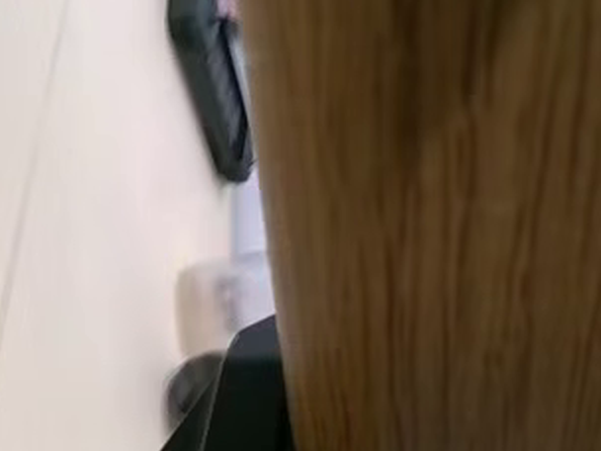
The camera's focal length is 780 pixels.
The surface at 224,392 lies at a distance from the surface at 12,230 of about 0.280 m.
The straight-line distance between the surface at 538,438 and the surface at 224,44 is 0.605 m.
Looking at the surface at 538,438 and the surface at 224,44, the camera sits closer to the surface at 538,438.
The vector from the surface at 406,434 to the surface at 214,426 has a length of 0.019 m.
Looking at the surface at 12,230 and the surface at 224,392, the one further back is the surface at 12,230.
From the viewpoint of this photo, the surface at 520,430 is 0.055 m away.
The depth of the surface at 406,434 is 0.056 m.
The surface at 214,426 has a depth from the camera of 0.067 m.
